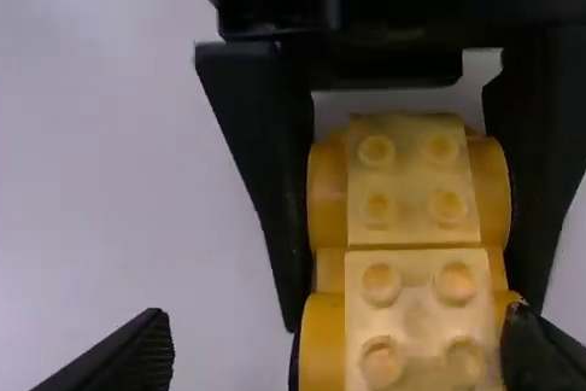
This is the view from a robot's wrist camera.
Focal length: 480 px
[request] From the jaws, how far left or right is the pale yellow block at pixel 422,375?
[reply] Right by 2 centimetres.
